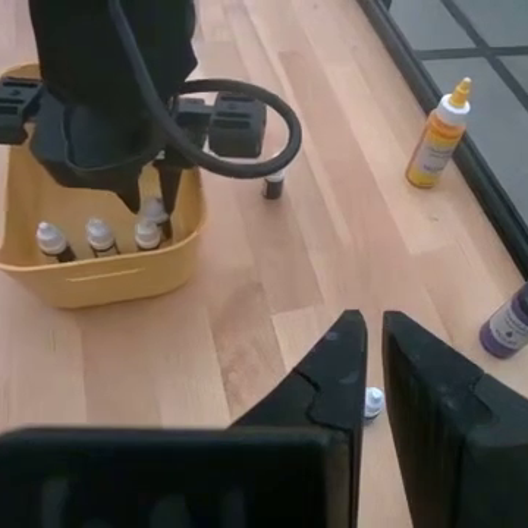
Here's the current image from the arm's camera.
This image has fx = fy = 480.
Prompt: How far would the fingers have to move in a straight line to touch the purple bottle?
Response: roughly 27.7 centimetres

